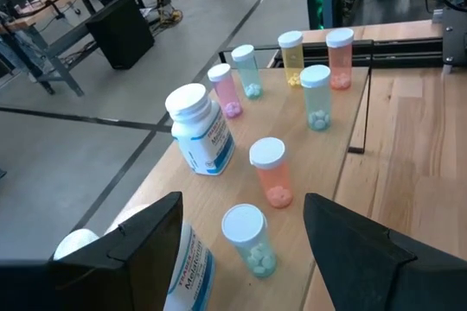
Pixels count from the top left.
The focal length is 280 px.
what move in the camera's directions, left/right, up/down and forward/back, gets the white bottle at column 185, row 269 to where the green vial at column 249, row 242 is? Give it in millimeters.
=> right: 39mm / up: 20mm / back: 8mm
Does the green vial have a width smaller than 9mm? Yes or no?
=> no
